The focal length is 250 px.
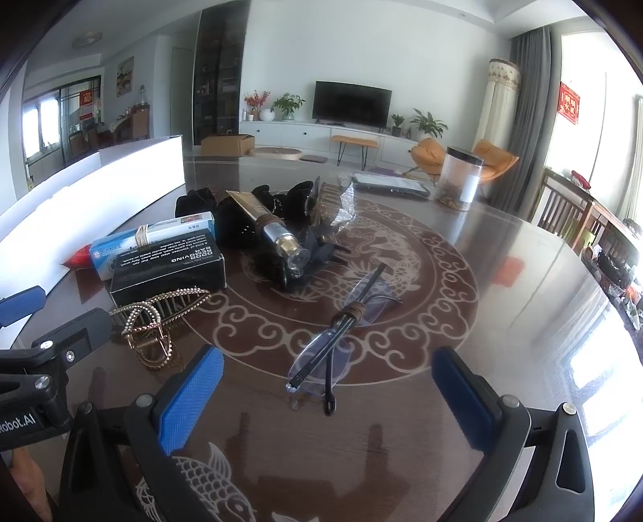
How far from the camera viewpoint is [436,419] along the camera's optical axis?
13.5 centimetres

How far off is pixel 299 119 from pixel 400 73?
1378 mm

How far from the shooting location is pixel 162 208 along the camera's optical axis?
1.061 ft

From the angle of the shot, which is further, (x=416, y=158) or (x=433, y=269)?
(x=416, y=158)

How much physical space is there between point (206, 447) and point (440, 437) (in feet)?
0.483

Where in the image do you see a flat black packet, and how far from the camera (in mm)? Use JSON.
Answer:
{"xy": [390, 185], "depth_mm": 458}

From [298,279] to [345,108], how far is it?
9.675ft

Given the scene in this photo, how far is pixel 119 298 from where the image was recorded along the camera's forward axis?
14.4 centimetres

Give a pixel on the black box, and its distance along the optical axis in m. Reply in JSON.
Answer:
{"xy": [169, 269], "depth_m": 0.167}

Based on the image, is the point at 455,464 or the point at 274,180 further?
the point at 274,180

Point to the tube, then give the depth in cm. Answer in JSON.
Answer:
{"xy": [273, 233], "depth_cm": 20.8}

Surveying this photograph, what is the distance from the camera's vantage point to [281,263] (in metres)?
0.201

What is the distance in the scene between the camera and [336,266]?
253 mm

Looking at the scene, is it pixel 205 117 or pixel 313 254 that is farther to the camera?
pixel 205 117

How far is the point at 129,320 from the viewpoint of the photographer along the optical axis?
134mm

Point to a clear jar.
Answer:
(460, 179)

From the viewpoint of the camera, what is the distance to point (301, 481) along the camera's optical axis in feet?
0.333

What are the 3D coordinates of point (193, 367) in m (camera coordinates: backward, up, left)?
(-0.087, -0.038, 0.054)

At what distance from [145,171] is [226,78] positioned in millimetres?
3331

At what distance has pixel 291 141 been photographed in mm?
2628

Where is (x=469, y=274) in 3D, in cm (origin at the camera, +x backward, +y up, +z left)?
(-27.3, 0.3, -18.0)
